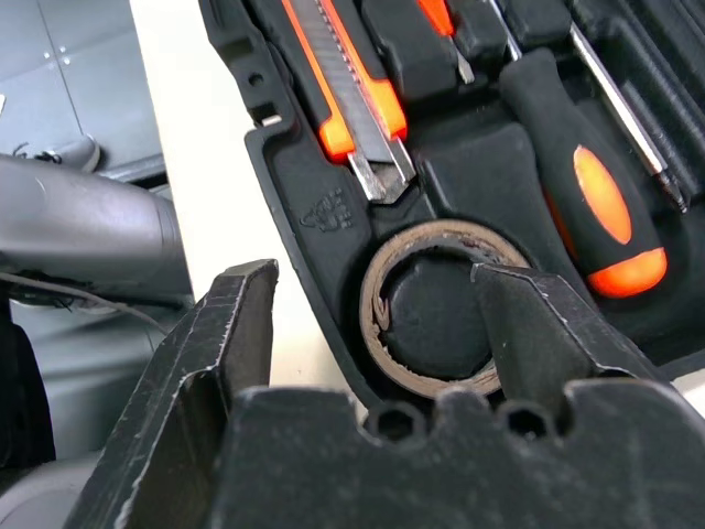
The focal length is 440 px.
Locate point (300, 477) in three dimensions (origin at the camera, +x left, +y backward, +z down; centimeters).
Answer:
(0.6, -5.1, 2.5)

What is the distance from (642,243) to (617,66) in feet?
0.23

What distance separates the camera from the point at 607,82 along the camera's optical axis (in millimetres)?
148

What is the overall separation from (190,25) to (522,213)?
0.15 m

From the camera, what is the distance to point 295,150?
141mm

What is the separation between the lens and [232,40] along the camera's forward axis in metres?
0.15

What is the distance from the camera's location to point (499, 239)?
0.13 m

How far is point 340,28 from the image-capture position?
154 mm

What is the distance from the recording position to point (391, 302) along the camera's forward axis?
128 mm

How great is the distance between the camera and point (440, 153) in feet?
0.46

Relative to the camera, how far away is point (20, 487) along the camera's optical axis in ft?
0.81

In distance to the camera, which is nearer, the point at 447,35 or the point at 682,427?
the point at 682,427

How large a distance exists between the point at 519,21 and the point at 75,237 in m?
0.32

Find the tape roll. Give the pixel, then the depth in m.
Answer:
(431, 308), 0.127 m

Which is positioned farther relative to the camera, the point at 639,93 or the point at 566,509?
the point at 639,93

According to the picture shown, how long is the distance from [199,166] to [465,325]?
10.7cm

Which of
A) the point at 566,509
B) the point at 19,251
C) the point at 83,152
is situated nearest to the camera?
the point at 566,509

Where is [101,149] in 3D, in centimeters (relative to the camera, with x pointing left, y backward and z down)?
(59.2, -104.2, -27.7)
